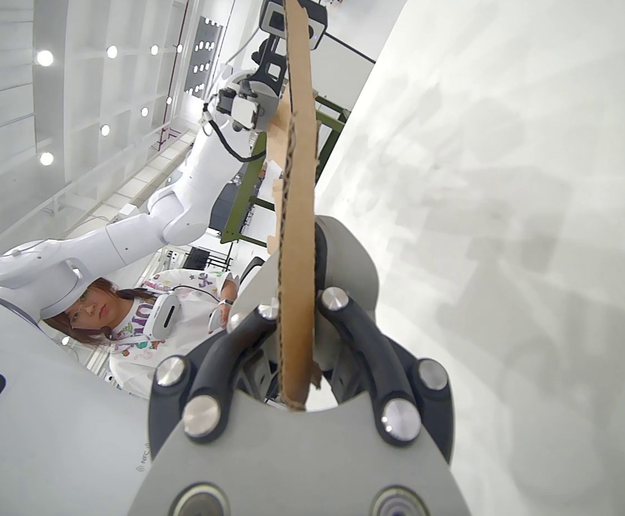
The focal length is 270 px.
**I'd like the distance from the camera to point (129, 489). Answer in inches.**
Point (129, 489) sits 14.6in from the camera.

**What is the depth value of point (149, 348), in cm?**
From where the picture was taken, point (149, 348) is about 84.2cm away.

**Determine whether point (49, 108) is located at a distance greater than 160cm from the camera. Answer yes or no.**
Yes.

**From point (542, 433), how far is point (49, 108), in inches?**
The distance from point (542, 433) to point (49, 108) is 239.7in.

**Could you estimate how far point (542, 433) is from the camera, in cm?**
Measured from the camera, point (542, 433) is 13.5cm away.

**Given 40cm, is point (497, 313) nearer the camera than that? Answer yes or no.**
Yes.

